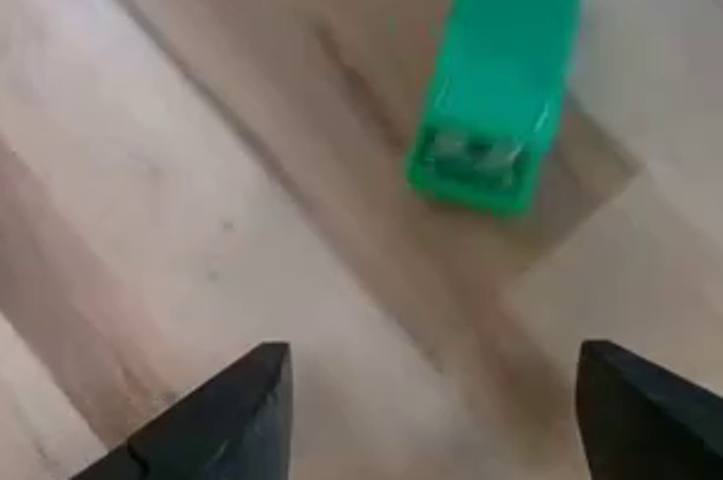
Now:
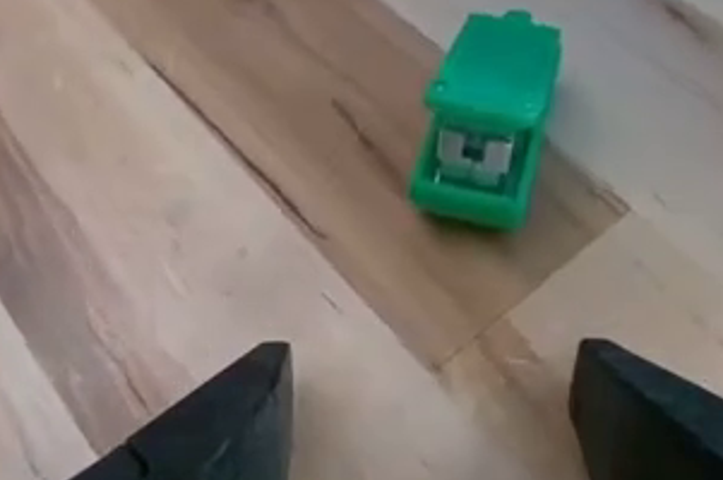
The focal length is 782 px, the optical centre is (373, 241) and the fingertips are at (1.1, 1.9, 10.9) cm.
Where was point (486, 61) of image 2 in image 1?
[494, 36]
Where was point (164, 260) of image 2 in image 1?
[146, 235]
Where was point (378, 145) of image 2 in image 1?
[367, 82]
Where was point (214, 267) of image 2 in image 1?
[200, 243]
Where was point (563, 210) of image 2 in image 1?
[568, 170]
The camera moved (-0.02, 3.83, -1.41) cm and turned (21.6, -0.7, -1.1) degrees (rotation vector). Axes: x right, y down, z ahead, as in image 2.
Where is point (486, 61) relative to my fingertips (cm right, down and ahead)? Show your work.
In image 1: (494, 36)
Lens distortion: small
Without the rotation = (494, 36) rotated by (-21.6, 0.7, 1.1) degrees = (502, 338)
Shift in y = 338 - 61 = 277 px
Pixels from centre = 338 - 241 = 97 px
Depth = (focal length * move down - pixels from centre * move ahead) / shift = (782 * 3.83 - 97 * (-1.41)) / 277 = (2995.06 - (-136.77)) / 277 = 3131.83 / 277 = 11.3 cm
Right of the camera = (x - centre x) * depth / focal length = (486 - 373) * 11.3 / 782 = 1.6 cm
Down from the camera = (y - centre y) * depth / focal length = (61 - 241) * 11.3 / 782 = -2.6 cm
Offset = (right, down, depth) - fingertips = (1.6, -2.6, 11.3) - (1.1, 1.9, 10.9) = (0.5, -4.5, 0.4) cm
Between the fingers? no
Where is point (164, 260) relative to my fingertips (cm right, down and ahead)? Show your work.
In image 1: (146, 235)
Lens distortion: small
Without the rotation = (146, 235) rotated by (-21.6, 0.7, 1.1) degrees = (138, 538)
Shift in y = 538 - 260 = 278 px
Pixels from centre = 538 - 241 = 297 px
Depth = (focal length * move down - pixels from centre * move ahead) / shift = (782 * 3.83 - 297 * (-1.41)) / 278 = (2995.06 - (-418.77)) / 278 = 3413.83 / 278 = 12.3 cm
Right of the camera = (x - centre x) * depth / focal length = (164 - 373) * 12.3 / 782 = -3.3 cm
Down from the camera = (y - centre y) * depth / focal length = (260 - 241) * 12.3 / 782 = 0.3 cm
Offset = (right, down, depth) - fingertips = (-3.3, 0.3, 12.3) - (1.1, 1.9, 10.9) = (-4.4, -1.6, 1.4) cm
Between the fingers? no
